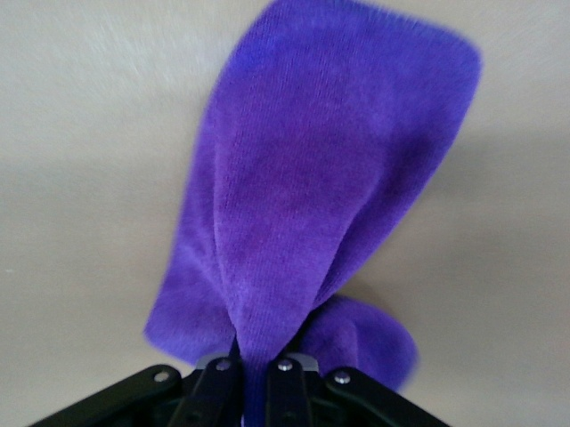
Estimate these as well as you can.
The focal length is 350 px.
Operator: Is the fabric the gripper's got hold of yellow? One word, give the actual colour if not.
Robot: Purple
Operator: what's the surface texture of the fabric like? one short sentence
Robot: It looks soft and fuzzy, with a short plush pile.
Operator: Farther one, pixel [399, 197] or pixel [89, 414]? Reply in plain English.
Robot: Pixel [399, 197] is further away.
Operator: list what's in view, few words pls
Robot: Purple cloth, black gripper fingers, plain beige surface
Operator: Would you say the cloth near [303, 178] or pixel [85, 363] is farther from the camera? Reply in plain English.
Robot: Pixel [85, 363], by depth.
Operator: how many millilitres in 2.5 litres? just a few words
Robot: 2,500 millilitres
